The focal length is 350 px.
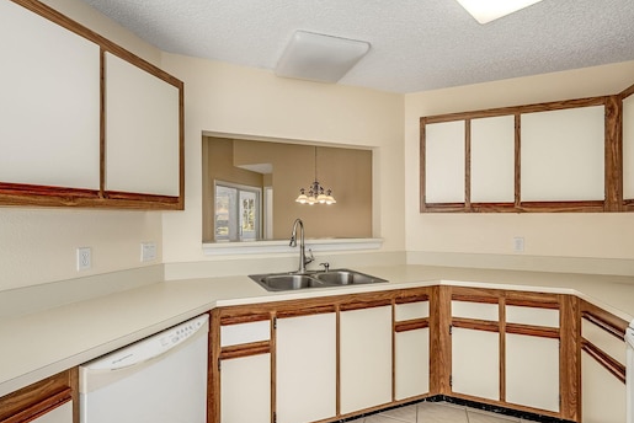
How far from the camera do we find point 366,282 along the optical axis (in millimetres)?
2282

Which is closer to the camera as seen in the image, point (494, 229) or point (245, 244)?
point (245, 244)

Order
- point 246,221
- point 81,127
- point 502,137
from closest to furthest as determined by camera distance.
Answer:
point 81,127, point 502,137, point 246,221

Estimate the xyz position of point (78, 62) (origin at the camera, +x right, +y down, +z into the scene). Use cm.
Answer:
(-95, -59, 132)

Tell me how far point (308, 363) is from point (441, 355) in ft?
3.18

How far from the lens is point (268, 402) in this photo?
6.02 feet

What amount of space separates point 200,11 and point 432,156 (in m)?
1.86

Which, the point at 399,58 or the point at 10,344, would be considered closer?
the point at 10,344

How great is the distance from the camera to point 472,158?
8.61ft

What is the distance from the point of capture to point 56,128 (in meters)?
1.23

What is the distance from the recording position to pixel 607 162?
236 cm

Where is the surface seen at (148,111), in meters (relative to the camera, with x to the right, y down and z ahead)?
(-0.85, -0.51, 1.71)

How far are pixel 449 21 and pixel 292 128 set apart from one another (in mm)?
1176

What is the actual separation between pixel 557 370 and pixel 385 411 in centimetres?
103

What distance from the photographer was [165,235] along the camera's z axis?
2222 mm

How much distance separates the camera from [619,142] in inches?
91.5

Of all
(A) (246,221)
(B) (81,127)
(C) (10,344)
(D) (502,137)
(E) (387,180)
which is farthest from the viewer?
(A) (246,221)

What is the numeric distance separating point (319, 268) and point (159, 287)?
45.6 inches

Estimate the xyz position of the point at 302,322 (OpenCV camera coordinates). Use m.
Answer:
(-0.09, 0.62, 1.92)

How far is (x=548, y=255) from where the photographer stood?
2755mm

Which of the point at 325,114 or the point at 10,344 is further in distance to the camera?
the point at 325,114

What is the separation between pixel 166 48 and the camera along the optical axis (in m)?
2.18

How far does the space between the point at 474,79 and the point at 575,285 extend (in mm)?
1640
